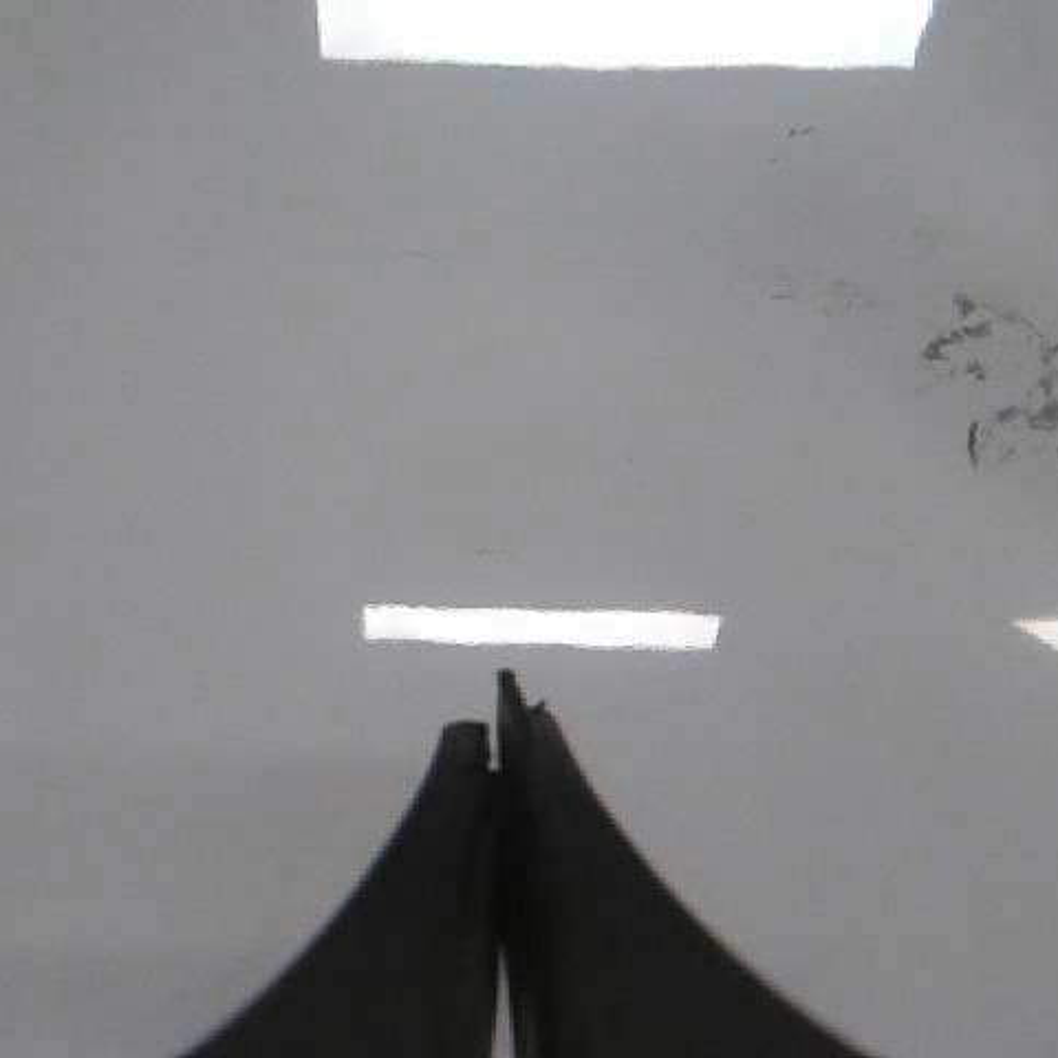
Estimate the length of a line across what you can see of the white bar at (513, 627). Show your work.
Physical size ≈ 11.1 cm
Edges: (364, 624), (717, 632)
Size in pixels = √((717 - 364)² + (632 - 624)²) = 353 px
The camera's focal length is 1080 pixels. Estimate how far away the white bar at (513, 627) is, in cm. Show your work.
Distance from the camera = focal length · physical size / size in pixels = 1080 · 11.1 / 353 = 34.0 cm
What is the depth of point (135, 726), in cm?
33.4
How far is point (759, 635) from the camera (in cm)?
34.1
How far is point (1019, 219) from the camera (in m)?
0.365
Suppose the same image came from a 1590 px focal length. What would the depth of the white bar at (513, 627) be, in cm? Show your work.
Distance from the camera = focal length · physical size / size in pixels = 1590 · 11.1 / 353 = 50.0 cm
